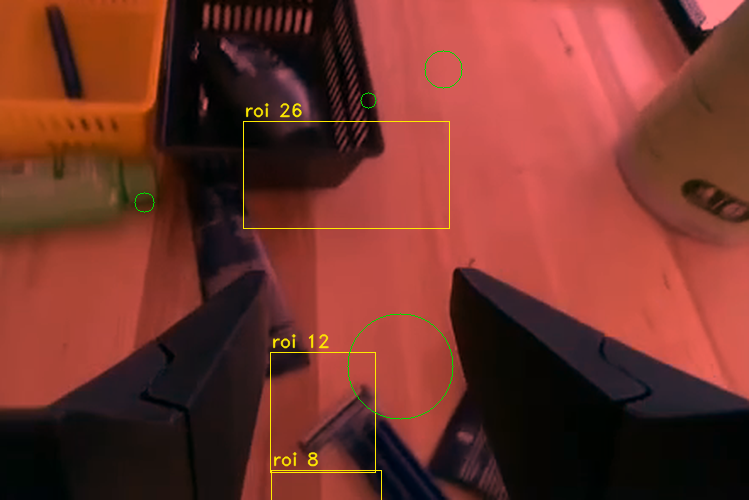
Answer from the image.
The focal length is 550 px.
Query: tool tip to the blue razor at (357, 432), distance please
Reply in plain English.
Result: The straight-line distance between the gripper tips and the blue razor at (357, 432) is 16.7 cm.
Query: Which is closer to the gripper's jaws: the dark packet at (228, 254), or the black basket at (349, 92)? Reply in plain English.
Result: Between the dark packet at (228, 254) and the black basket at (349, 92), my fingertips are closest to the dark packet.
